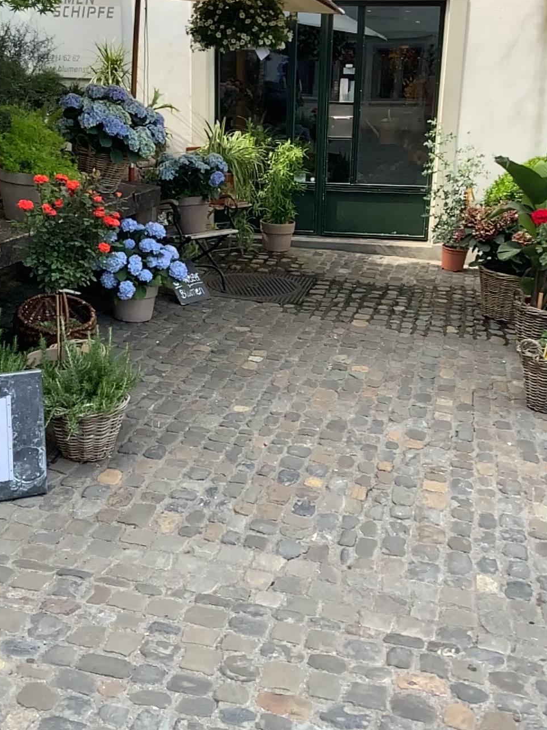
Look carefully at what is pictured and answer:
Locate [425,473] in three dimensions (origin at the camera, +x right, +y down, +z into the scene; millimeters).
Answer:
(617, 438, 3697)

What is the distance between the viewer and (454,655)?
2565mm

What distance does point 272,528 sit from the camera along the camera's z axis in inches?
126

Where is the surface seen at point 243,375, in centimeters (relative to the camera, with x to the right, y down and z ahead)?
(-15, 5, 459)

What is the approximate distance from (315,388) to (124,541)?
1.68 metres

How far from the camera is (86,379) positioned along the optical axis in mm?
3566

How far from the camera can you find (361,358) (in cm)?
494

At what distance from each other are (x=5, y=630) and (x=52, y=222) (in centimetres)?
171

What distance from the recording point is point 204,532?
3135mm

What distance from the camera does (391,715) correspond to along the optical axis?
2.30 metres

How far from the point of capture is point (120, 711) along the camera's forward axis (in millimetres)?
2226

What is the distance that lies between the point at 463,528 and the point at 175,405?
58.9 inches

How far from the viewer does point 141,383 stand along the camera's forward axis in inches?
173

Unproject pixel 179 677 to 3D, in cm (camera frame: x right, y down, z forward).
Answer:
(-24, 80, 237)

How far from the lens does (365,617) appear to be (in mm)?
2712

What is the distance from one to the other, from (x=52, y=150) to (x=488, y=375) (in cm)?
252
